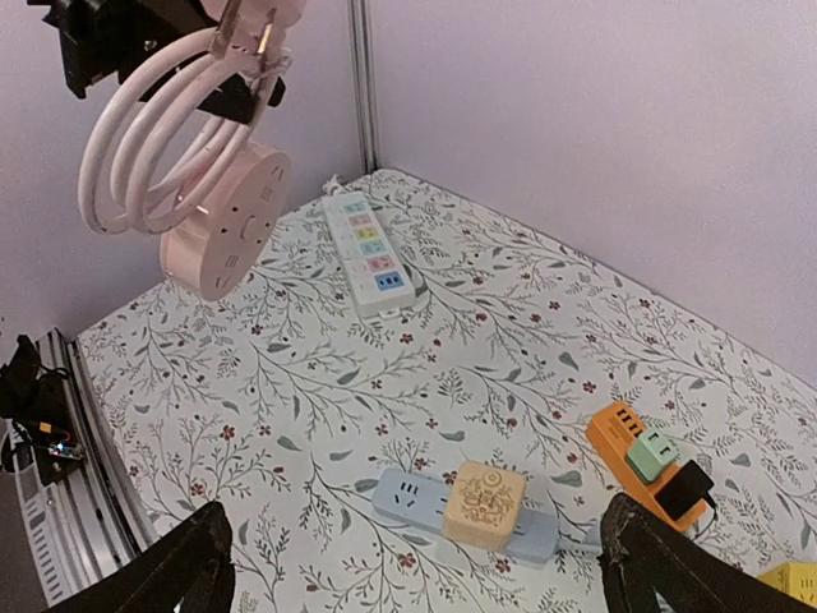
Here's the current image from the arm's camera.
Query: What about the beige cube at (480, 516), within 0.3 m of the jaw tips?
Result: yes
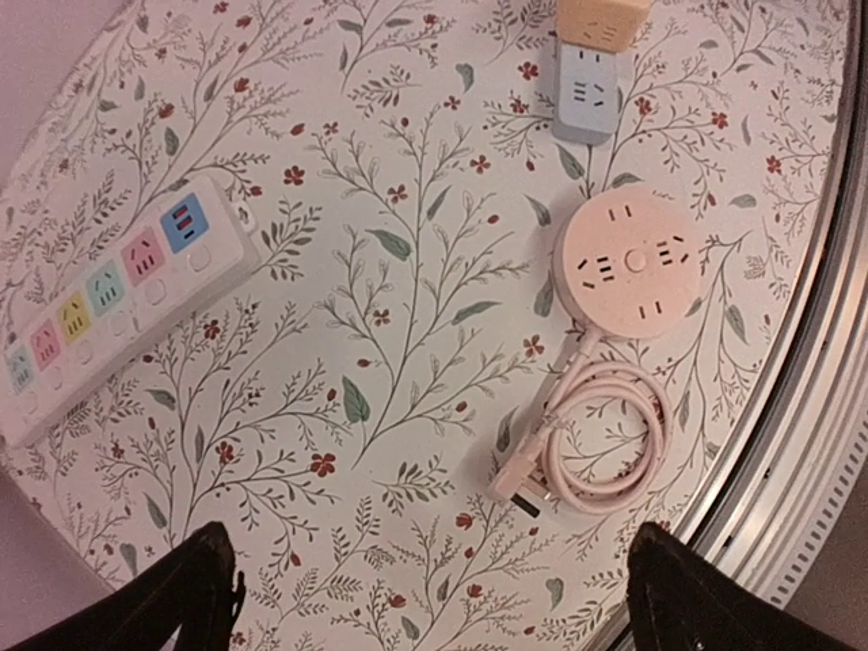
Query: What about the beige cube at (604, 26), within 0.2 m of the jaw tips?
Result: no
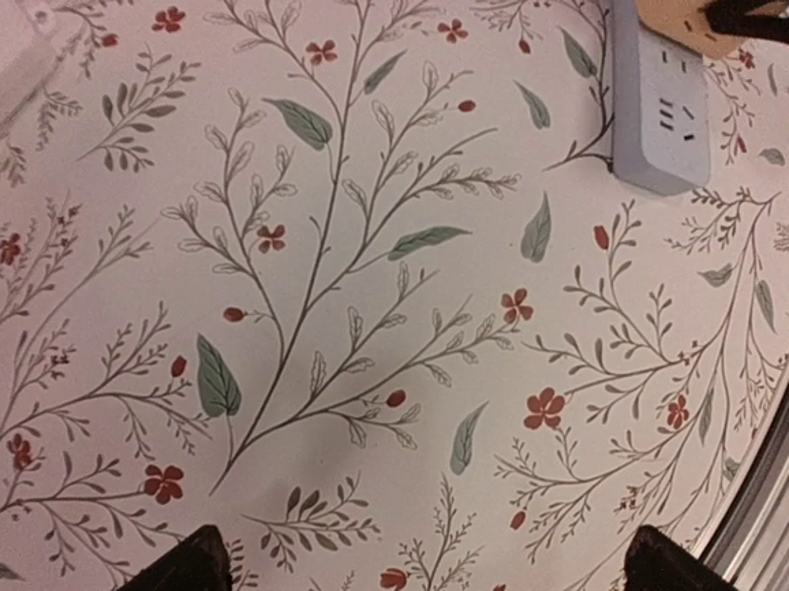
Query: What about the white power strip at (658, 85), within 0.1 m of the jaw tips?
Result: no
